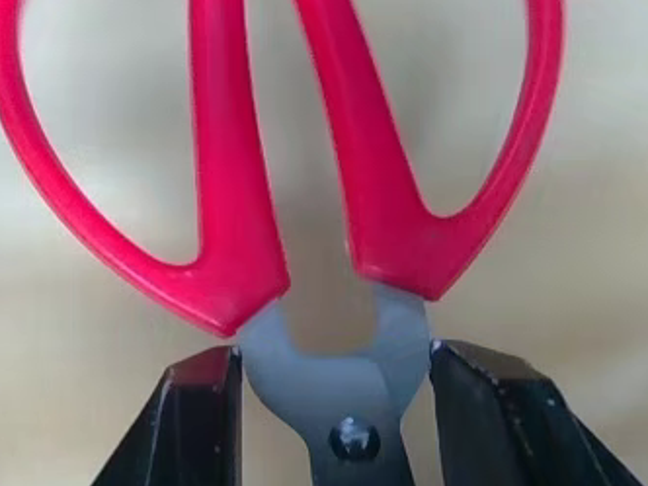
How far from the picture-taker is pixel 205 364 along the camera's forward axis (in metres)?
0.09

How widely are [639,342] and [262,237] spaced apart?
121 millimetres

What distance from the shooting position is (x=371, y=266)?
0.339 ft

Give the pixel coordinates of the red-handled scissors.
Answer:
(276, 104)

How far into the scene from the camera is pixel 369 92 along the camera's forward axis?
0.358ft

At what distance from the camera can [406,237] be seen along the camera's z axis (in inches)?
4.12

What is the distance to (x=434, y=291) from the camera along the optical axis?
0.349ft

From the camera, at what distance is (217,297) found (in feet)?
0.33

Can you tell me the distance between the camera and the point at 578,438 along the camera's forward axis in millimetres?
77

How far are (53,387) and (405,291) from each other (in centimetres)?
10.0

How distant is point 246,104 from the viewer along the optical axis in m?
0.10

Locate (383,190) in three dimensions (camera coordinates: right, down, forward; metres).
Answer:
(0.008, -0.007, 0.106)

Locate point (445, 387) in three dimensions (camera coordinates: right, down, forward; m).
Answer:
(0.016, 0.019, 0.099)
